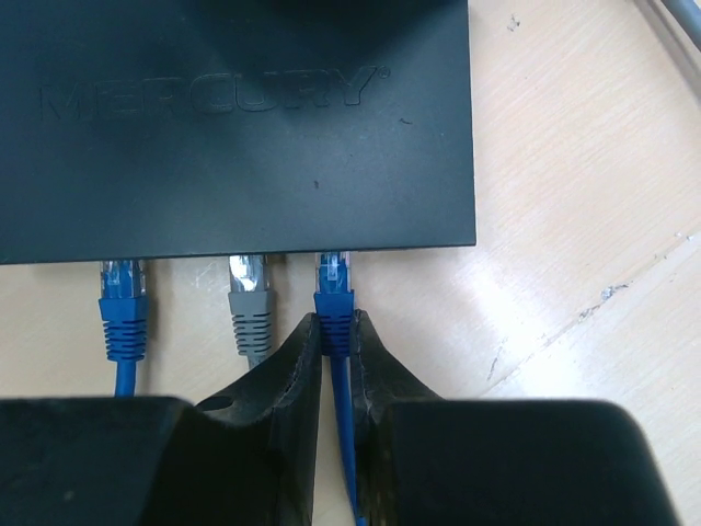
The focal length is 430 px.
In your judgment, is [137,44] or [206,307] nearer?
[137,44]

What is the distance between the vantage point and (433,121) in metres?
0.131

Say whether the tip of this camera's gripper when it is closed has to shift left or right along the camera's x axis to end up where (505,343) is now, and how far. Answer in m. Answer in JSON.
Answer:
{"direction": "right", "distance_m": 0.059}

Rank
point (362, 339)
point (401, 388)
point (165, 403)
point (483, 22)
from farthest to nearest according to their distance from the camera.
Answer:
point (483, 22), point (362, 339), point (401, 388), point (165, 403)

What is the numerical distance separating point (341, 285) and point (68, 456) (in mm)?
113

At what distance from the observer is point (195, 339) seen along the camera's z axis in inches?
6.01

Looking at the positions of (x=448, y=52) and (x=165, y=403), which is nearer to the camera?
(x=165, y=403)

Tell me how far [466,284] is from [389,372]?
0.069 m

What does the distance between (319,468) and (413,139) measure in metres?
0.116

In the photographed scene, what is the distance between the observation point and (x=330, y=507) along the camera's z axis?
0.503 feet

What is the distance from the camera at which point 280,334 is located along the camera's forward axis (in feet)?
0.499

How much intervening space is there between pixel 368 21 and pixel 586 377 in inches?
5.48

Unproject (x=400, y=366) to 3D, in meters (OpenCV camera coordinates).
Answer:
(0.011, 0.022, 0.097)

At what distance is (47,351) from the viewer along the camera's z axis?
0.503 feet

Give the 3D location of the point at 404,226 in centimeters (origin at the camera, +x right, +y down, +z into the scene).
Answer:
(1.6, -1.2, 13.0)

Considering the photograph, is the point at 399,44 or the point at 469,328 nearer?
the point at 399,44

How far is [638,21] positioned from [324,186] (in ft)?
0.413

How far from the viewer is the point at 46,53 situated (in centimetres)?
13.0

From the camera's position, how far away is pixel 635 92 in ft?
0.492

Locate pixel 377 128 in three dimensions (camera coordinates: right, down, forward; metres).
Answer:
(0.007, -0.041, 0.130)

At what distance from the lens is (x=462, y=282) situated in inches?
5.97

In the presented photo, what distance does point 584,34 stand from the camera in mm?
150

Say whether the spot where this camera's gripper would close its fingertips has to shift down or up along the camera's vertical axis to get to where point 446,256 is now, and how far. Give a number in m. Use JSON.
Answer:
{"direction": "up", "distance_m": 0.022}

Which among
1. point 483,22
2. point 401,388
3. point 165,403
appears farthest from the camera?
point 483,22

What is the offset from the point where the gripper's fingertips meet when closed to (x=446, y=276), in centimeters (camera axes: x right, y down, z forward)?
(3.8, -1.6, 0.2)

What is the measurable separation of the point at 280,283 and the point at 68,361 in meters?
0.082

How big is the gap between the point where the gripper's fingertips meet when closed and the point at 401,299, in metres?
0.024
